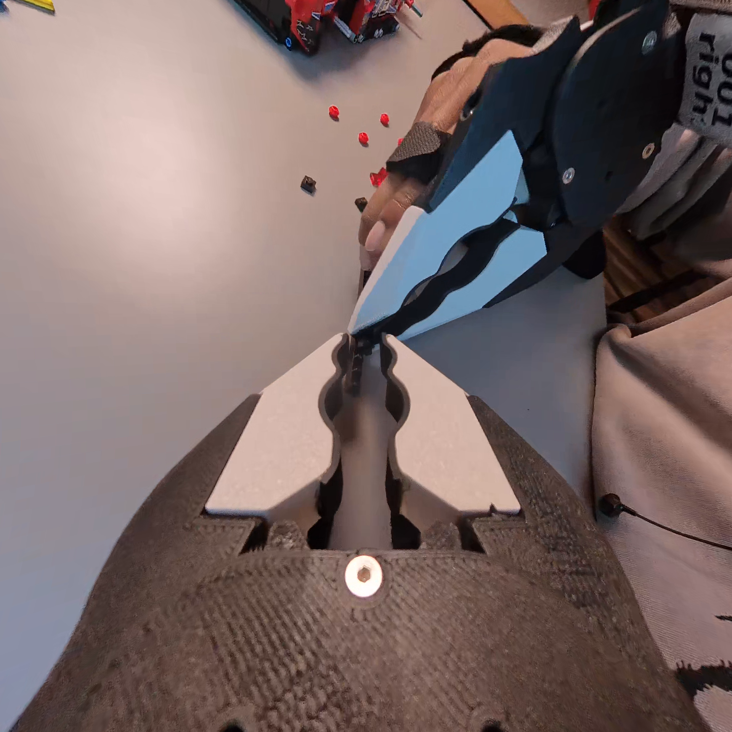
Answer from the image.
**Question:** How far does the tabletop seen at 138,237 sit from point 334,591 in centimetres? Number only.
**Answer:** 16.3

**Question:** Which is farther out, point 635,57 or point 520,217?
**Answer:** point 520,217

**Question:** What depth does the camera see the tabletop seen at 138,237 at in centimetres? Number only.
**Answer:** 13.9

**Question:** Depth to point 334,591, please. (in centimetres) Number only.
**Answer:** 4.8

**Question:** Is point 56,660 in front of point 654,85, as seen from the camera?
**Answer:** Yes.

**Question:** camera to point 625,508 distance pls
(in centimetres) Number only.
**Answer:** 19.6

